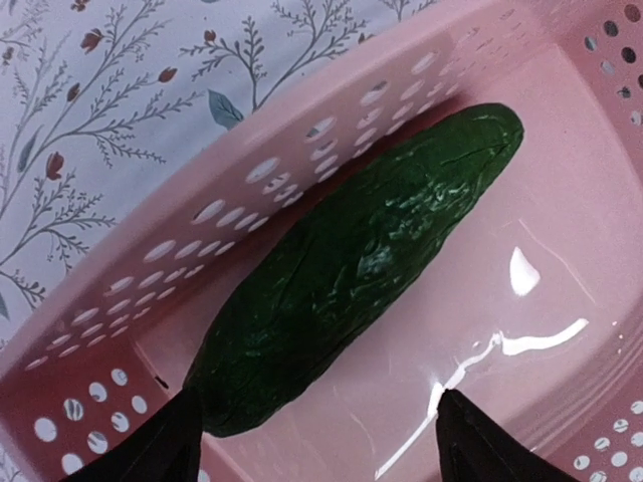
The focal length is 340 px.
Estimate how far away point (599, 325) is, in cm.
13.2
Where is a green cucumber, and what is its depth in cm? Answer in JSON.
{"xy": [365, 243], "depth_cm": 10.0}
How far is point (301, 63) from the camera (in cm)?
13.9
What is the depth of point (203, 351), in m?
0.107
